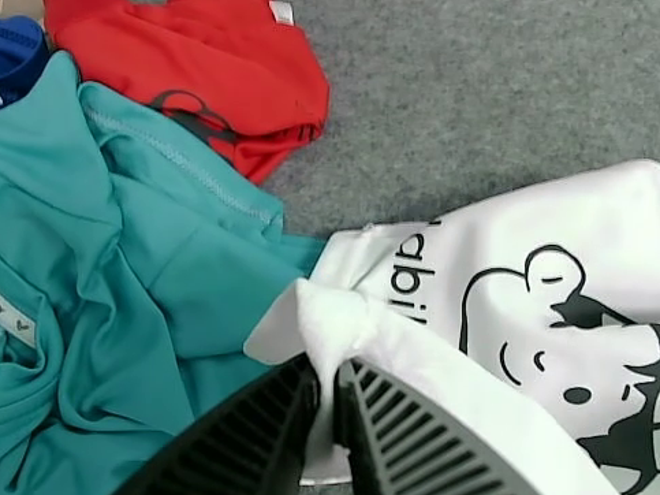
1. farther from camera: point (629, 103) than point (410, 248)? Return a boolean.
True
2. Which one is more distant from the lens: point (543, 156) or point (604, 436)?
Point (543, 156).
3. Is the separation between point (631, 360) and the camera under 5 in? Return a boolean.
False
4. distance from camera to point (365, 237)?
11.4 in.
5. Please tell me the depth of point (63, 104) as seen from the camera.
11.3 in.
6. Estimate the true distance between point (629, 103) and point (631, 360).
6.2 in.
